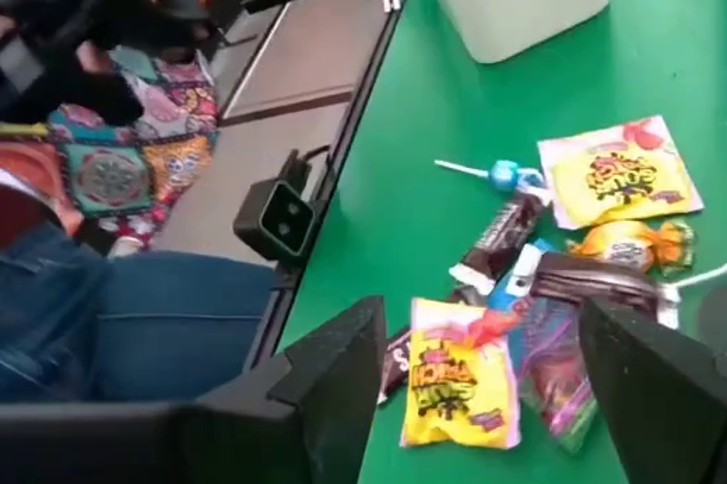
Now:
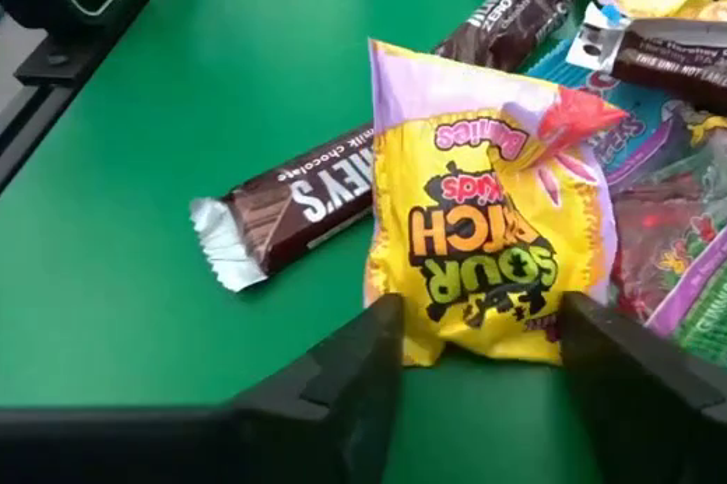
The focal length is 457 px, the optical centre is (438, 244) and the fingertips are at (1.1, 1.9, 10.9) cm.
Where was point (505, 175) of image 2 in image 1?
[459, 350]
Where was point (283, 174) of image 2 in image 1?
[390, 345]
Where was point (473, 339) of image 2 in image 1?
[448, 428]
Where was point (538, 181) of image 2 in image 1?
[480, 352]
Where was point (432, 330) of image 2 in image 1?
[421, 422]
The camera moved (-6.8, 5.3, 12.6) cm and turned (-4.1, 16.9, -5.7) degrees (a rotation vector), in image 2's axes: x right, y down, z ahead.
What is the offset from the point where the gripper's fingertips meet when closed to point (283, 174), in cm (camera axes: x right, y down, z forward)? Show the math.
Same point in image 1: (390, 345)
Lens distortion: small
With the camera's turn undone = (390, 345) rotated by (4.1, -16.9, 5.7) degrees = (238, 305)
Parallax in y = 305 - 174 = 131 px
Pixels from centre = 305 - 244 = 61 px
Depth = (focal length × move down - pixels from centre × move ahead) / parallax = (457 × 5.3 - 61 × 12.6) / 131 = (2422.1 - 768.6) / 131 = 1653.5 / 131 = 12.6 cm
Right of the camera = (x - centre x) × depth / focal length = (283 - 438) × 12.6 / 457 = -4.3 cm
Down from the camera = (y - centre y) × depth / focal length = (174 - 244) × 12.6 / 457 = -1.9 cm
From the fingertips = (right, down, depth) - fingertips = (-4.3, -1.9, 12.6) - (1.1, 1.9, 10.9) = (-5.4, -3.8, 1.7) cm
Between the fingers? no
